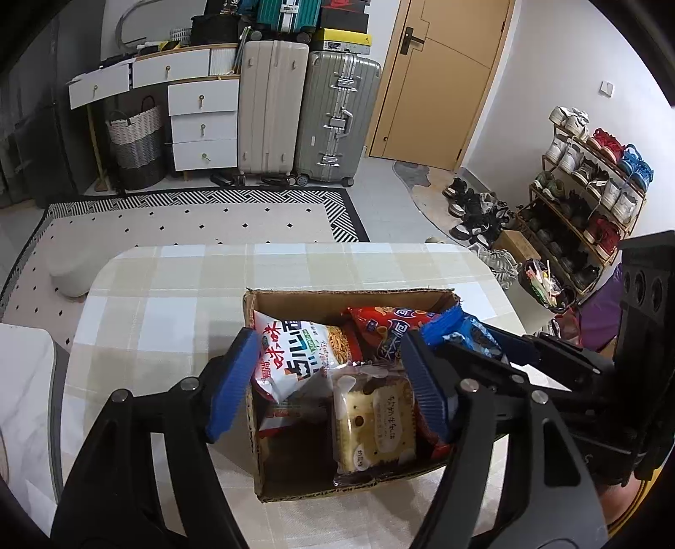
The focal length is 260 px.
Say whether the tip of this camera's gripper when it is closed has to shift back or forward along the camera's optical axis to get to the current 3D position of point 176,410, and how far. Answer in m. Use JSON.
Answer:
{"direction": "back", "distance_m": 0.068}

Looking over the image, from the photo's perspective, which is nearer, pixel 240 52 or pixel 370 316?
pixel 370 316

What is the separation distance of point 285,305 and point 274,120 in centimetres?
150.9

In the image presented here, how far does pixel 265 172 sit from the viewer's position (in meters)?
1.673

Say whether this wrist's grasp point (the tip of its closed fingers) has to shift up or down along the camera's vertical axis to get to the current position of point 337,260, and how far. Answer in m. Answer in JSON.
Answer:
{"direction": "up", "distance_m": 0.044}

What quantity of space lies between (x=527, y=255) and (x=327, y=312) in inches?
68.83

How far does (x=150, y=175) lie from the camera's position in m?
1.457

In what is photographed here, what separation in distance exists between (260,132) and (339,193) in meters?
0.678

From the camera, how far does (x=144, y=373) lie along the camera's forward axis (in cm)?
26.5

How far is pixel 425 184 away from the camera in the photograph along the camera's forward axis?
2177mm

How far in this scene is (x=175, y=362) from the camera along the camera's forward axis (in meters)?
0.289

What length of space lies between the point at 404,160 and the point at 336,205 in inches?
56.28

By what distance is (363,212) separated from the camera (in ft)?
5.311

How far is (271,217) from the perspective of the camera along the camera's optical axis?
1.424 meters

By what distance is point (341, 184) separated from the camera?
180.9 cm

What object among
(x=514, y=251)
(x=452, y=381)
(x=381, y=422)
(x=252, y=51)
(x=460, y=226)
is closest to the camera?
(x=452, y=381)

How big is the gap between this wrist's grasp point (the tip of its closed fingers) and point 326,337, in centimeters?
11.6

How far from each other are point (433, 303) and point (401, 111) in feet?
8.222

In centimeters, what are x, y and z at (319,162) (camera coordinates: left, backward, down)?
(7.2, -162.7, -68.4)

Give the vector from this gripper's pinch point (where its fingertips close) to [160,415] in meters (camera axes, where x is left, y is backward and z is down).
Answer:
(0.055, 0.071, 0.014)

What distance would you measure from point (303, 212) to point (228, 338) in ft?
4.095

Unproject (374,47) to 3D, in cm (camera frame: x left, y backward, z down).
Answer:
(-39.2, -166.1, -191.6)

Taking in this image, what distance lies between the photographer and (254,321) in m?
0.238

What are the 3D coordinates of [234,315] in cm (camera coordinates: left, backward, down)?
(14.2, -36.0, 7.4)

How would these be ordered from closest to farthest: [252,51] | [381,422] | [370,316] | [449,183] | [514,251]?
[381,422] < [370,316] < [252,51] < [514,251] < [449,183]

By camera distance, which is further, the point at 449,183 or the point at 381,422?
the point at 449,183
